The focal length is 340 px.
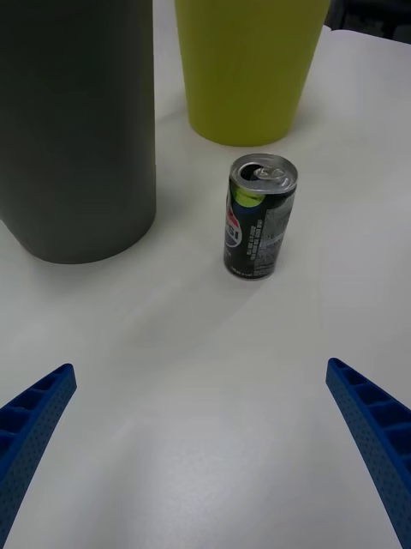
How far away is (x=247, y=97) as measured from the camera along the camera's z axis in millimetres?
408

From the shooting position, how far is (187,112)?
525 mm

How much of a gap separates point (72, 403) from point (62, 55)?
0.231 m

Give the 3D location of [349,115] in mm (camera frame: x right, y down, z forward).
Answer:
(227, -251, 521)

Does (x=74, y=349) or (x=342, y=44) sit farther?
(x=342, y=44)

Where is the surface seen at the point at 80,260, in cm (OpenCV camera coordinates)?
(-12.2, -1.6, 33.0)

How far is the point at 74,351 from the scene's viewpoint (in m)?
0.279

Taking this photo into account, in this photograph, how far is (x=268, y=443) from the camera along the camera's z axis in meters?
0.235

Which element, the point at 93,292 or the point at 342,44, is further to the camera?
the point at 342,44

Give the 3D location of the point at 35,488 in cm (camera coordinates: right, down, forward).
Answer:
(-11.1, 14.0, 21.9)

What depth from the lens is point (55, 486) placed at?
220 mm

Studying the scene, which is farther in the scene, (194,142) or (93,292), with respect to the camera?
(194,142)

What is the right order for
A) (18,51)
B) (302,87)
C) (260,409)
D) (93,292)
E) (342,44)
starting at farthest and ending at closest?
(342,44) > (302,87) > (93,292) > (260,409) > (18,51)

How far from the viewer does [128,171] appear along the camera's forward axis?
28.1 centimetres

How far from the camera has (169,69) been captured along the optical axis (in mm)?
628

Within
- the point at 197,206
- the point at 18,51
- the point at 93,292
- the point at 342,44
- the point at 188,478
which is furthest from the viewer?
the point at 342,44

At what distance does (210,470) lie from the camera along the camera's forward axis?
226 millimetres

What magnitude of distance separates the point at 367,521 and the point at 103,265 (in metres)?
0.290

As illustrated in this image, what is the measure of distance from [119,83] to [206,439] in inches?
9.91

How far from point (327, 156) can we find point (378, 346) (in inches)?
11.01

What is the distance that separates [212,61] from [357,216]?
24.4cm

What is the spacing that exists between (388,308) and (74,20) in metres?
0.315

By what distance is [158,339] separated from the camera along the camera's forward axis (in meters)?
0.285
